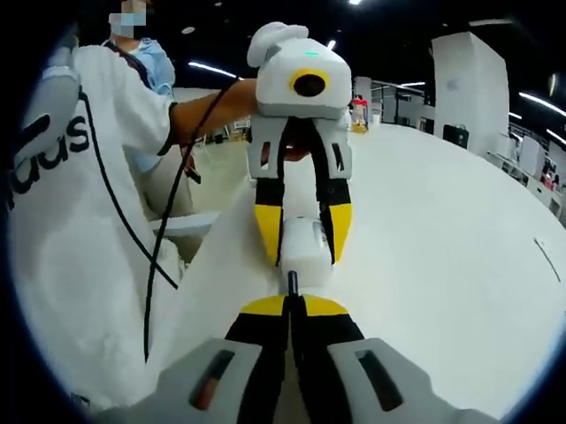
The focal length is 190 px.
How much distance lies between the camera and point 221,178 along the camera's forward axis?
2.357m

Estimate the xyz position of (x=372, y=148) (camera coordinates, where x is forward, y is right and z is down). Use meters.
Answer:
(0.528, 0.249, -0.211)

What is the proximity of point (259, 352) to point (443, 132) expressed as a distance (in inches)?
127.49

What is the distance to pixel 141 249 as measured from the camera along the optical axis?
189 millimetres

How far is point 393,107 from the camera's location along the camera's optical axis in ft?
15.302

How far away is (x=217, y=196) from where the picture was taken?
6.282ft

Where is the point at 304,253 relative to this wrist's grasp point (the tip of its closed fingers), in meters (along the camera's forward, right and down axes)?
(0.003, -0.004, -0.029)

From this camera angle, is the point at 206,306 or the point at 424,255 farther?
the point at 424,255

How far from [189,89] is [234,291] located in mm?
5373

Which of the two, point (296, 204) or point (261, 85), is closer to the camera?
point (261, 85)

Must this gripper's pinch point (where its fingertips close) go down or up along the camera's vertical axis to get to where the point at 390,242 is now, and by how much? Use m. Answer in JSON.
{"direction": "up", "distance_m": 0.026}

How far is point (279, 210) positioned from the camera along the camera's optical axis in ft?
0.479

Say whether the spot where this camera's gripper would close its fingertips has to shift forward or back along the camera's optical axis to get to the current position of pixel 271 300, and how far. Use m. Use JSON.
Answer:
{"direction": "back", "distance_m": 0.029}

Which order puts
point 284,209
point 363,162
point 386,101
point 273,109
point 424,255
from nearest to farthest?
1. point 273,109
2. point 424,255
3. point 284,209
4. point 363,162
5. point 386,101

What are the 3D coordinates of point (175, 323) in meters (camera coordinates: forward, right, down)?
(0.108, -0.094, 0.087)

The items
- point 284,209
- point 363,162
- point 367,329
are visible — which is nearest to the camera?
point 367,329

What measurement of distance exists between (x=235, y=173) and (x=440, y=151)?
239.3 cm

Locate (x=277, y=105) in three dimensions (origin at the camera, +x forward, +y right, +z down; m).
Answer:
(0.132, -0.013, -0.089)

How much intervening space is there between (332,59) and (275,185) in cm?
11.0

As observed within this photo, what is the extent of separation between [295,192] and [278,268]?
0.498 ft

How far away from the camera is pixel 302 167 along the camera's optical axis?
38.4 centimetres

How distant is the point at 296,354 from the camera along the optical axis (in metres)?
0.096

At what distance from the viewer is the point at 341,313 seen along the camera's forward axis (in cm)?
8.6

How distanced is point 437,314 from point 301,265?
12.3 centimetres

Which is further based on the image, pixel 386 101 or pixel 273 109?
pixel 386 101

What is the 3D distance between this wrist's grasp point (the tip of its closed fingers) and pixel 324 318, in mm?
45

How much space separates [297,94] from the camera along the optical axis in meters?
0.121
